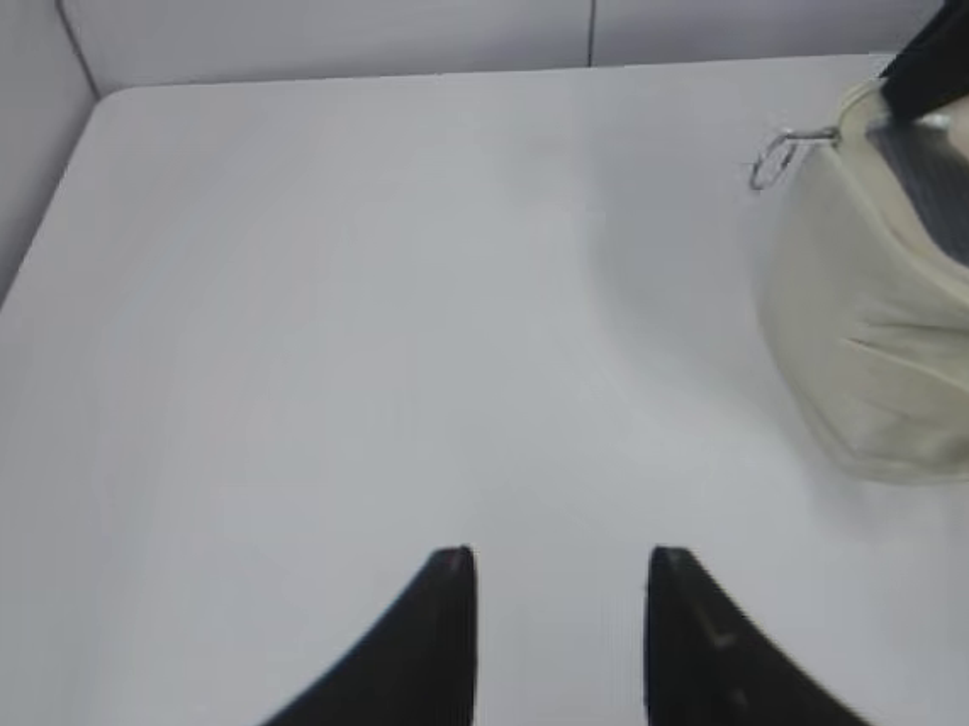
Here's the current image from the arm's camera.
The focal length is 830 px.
[request] The bag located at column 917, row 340 is on the left or the right of the end effector?
[reply] Right
[request] What distance separates the bag from the camera?
[reply] 35.6 cm
